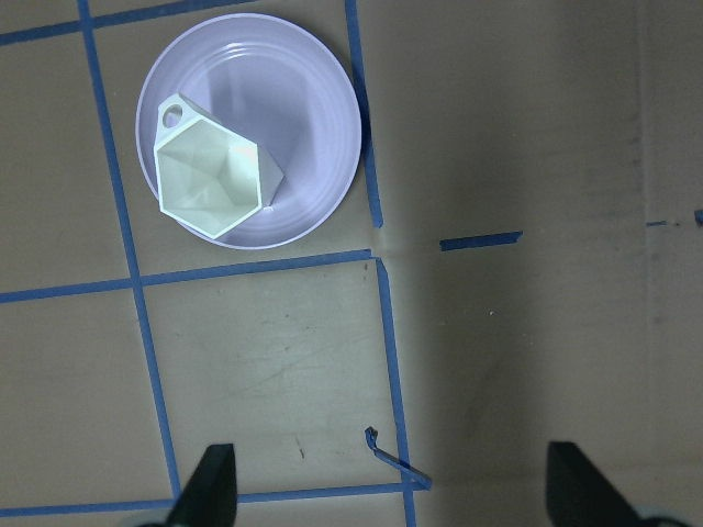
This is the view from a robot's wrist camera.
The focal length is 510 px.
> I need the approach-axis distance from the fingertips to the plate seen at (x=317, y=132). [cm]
31 centimeters
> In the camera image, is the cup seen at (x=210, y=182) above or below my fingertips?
above
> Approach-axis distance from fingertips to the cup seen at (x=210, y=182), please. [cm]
30 centimeters
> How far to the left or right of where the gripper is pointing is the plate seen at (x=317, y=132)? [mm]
left 45 millimeters
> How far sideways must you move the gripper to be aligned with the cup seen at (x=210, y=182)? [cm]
left 14 centimeters
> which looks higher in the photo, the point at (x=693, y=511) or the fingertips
the fingertips
